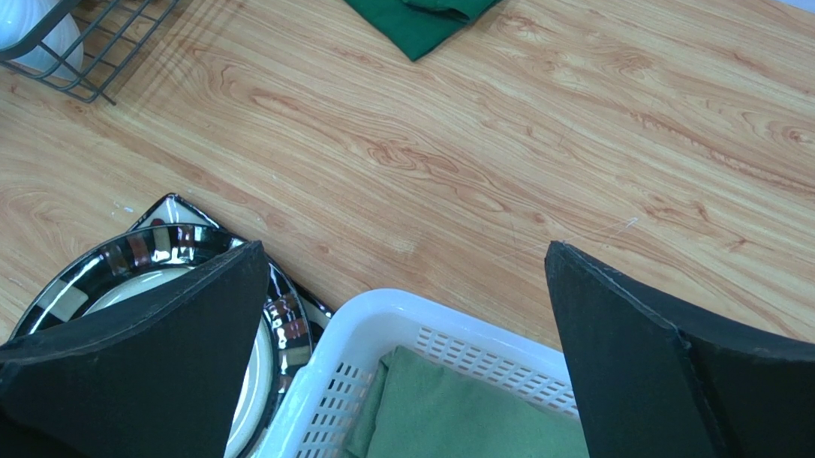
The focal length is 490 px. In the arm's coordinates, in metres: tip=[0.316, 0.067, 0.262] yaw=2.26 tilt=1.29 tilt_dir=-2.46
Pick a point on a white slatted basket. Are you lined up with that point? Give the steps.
White slatted basket: pixel (386, 318)
Spot straight below the gripper: (404, 330)
Error right in the picture ≈ -0.010 m
Error up in the picture ≈ 0.005 m
Picture right, in the arm's axes = (cos(yaw), sin(yaw)) = (cos(2.26), sin(2.26)) = (-0.636, 0.772)
Picture up, in the arm's axes = (-sin(yaw), cos(yaw)) = (-0.772, -0.636)
Move = error right × picture right + error up × picture up = -0.010 × (-0.636, 0.772) + 0.005 × (-0.772, -0.636) = (0.003, -0.011) m
New position = tip + move = (0.316, 0.067) + (0.003, -0.011) = (0.319, 0.056) m
Length of the move = √(0.003² + (-0.011)²) = 0.011 m
Lined up (within 0.02 m)? 0.011 < 0.02, so yes
